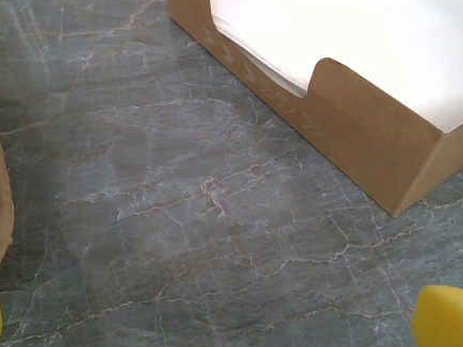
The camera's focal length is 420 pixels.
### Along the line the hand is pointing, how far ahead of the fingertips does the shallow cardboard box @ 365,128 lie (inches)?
3.8 inches.

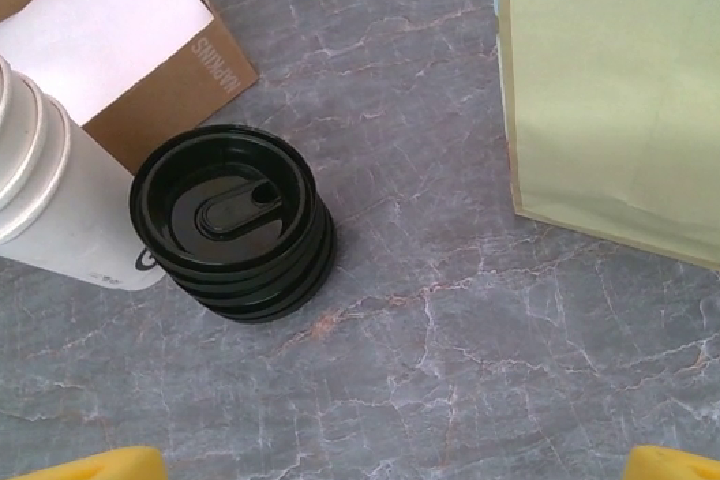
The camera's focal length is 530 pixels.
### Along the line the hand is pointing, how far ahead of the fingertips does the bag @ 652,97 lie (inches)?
4.3 inches.

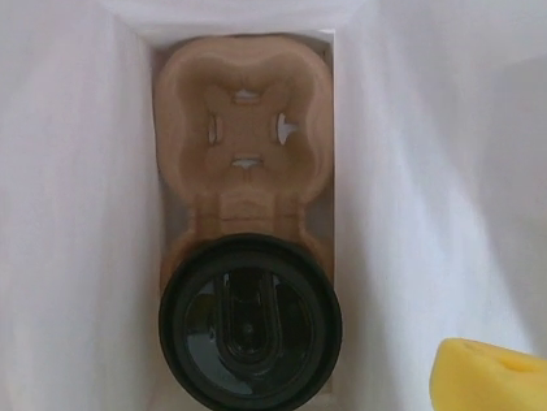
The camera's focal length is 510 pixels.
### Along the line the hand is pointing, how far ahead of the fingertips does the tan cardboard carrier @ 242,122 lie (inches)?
9.8 inches.

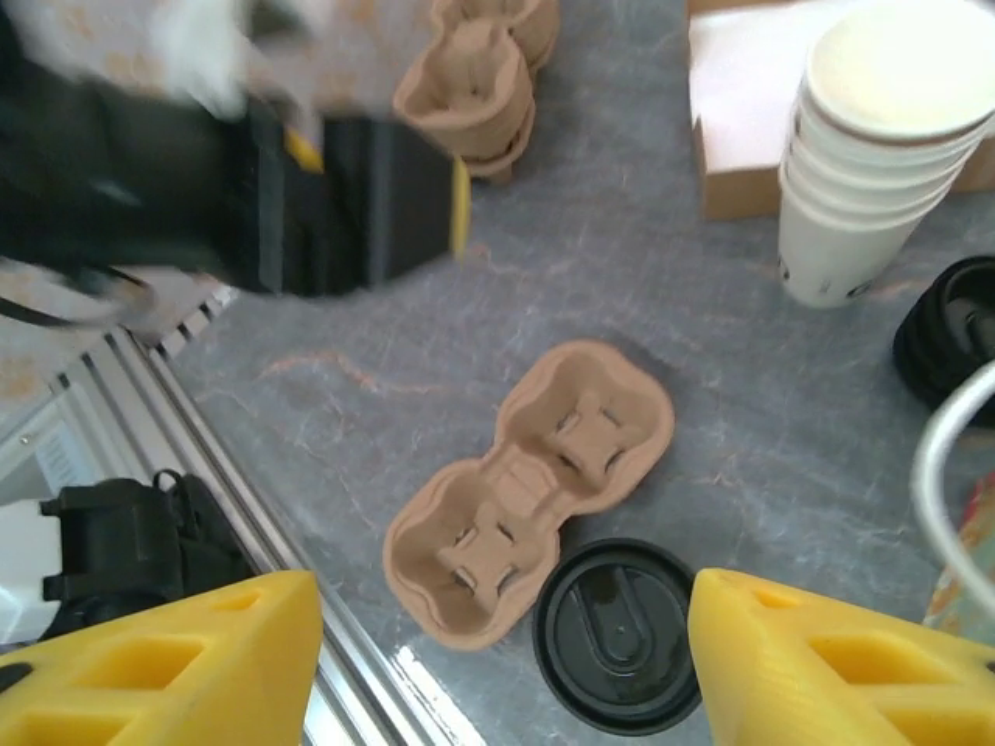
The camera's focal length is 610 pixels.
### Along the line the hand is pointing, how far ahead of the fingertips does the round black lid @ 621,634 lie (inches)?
5.2 inches.

